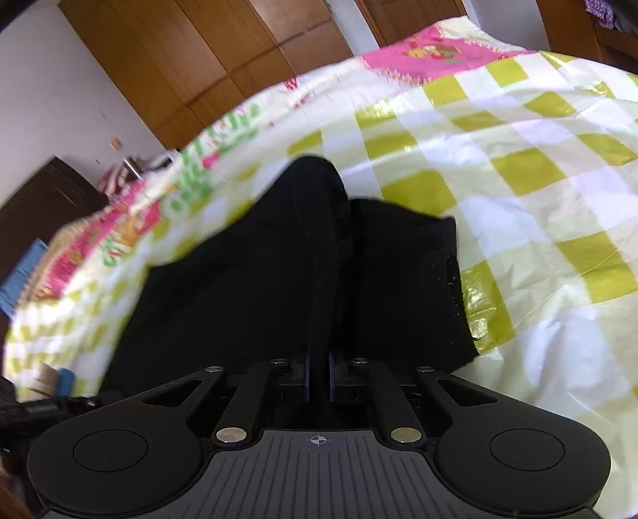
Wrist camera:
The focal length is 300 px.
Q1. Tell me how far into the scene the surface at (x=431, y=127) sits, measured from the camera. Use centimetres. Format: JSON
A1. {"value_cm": 29.8}

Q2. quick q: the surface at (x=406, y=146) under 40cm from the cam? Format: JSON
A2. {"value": true}

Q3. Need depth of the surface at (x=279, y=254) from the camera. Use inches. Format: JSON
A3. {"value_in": 7.8}

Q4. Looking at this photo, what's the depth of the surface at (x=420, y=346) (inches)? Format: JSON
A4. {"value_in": 5.3}

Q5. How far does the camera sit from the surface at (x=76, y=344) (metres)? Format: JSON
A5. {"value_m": 0.490}

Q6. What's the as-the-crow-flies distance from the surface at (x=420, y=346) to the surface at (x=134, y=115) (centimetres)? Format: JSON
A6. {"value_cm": 267.2}

